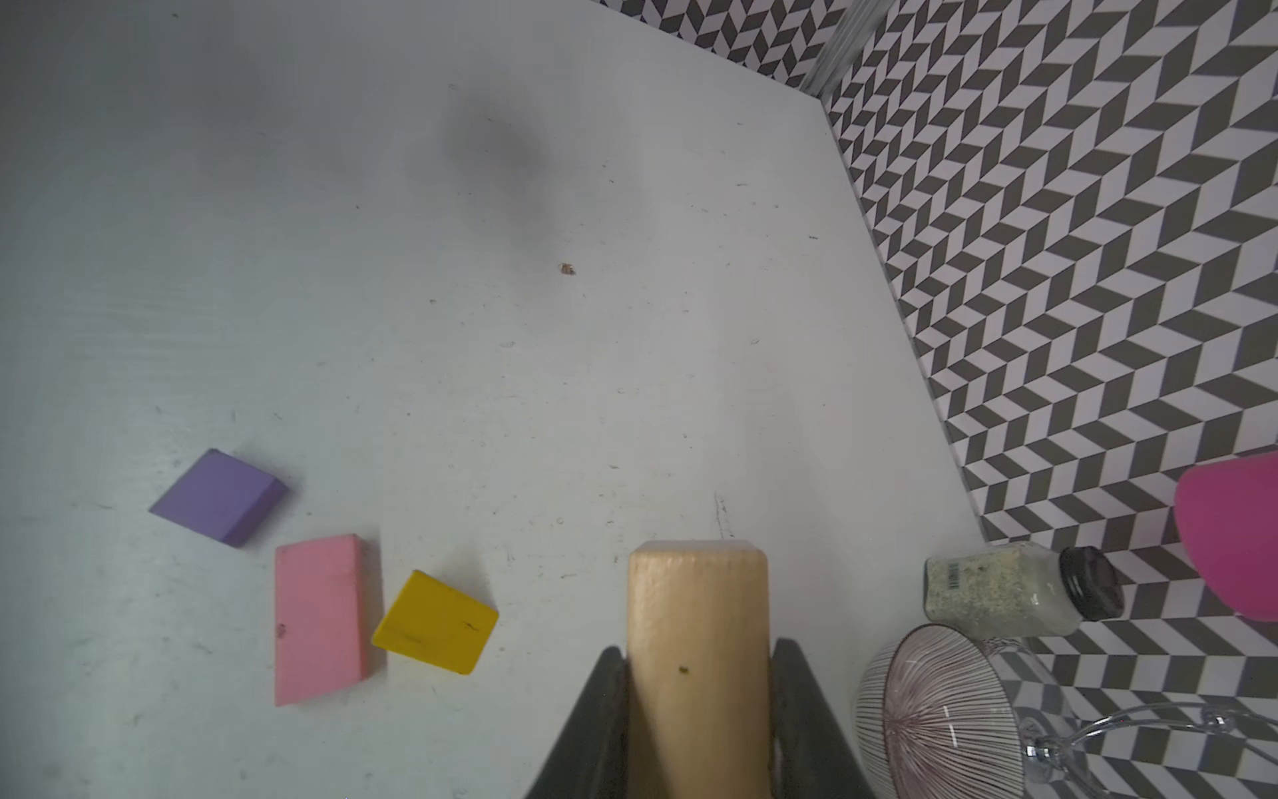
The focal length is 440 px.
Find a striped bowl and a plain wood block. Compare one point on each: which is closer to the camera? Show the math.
Striped bowl: at (934, 720), depth: about 29.3 cm
Plain wood block: at (699, 584), depth: about 8.2 cm
Comparison: 8.2 < 29.3
Answer: plain wood block
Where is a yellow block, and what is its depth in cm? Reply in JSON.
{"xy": [436, 625], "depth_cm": 20.2}
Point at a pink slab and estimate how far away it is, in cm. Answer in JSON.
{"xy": [321, 664], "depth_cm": 18.7}
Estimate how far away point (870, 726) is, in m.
0.251
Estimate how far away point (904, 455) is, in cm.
41.8
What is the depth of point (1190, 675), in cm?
32.4
